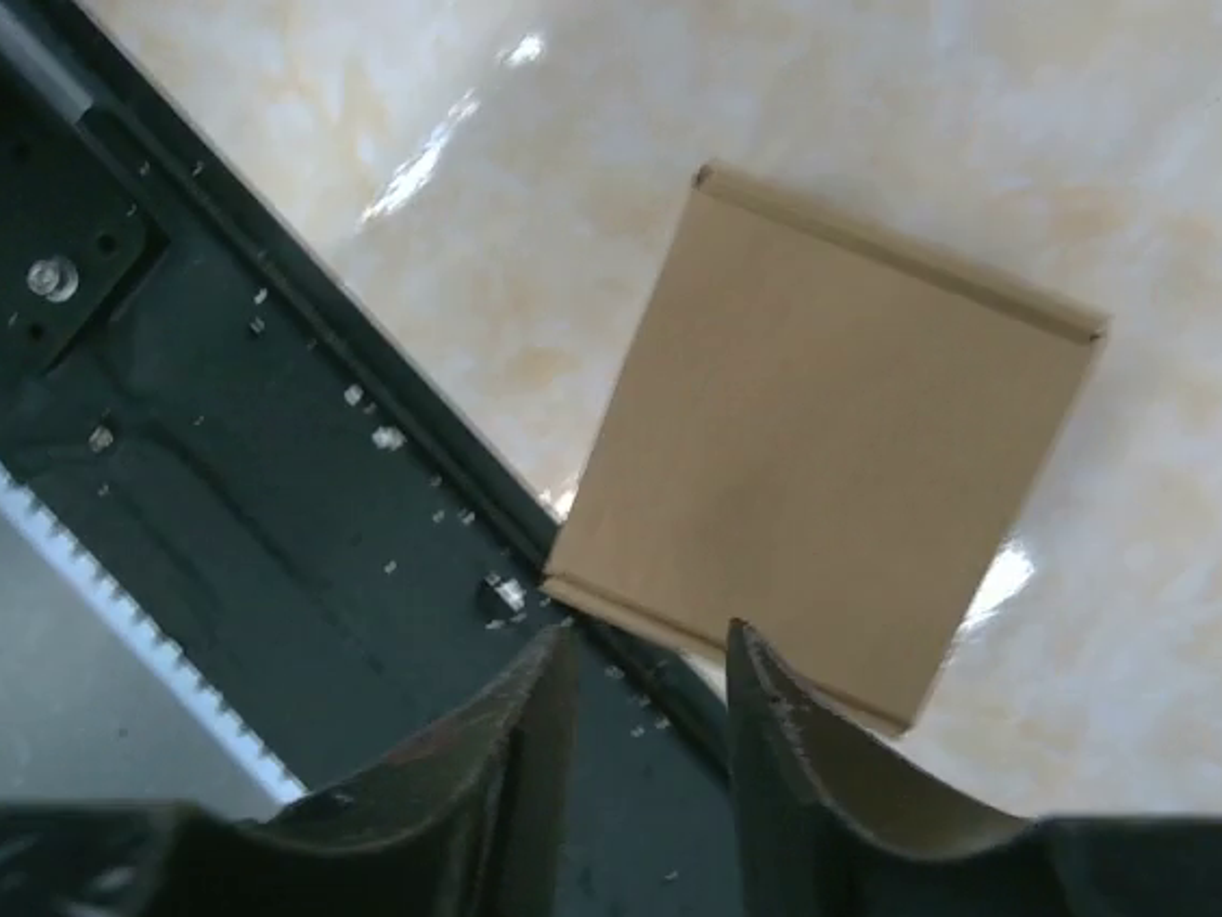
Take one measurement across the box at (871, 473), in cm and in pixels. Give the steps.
Real span ≈ 9.9 cm
Endpoints: (621, 378), (1007, 526)
Apparent span = √((1007 − 621)² + (526 − 378)²) = 413 px
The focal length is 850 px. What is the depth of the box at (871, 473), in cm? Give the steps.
Distance = focal length × real span ÷ apparent span = 850 × 9.9 ÷ 413 = 20.4 cm
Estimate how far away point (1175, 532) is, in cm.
25.5
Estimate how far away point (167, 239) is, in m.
0.28
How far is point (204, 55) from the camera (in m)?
0.27
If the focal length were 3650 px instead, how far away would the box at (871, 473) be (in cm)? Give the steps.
Distance = focal length × real span ÷ apparent span = 3650 × 9.9 ÷ 413 = 87.5 cm
